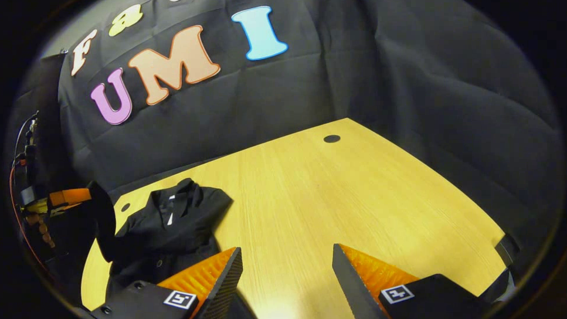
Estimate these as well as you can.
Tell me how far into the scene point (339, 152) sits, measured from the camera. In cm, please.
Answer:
52.0 cm.
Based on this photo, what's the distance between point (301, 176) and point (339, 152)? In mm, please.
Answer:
143 mm.
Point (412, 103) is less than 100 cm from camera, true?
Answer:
Yes.
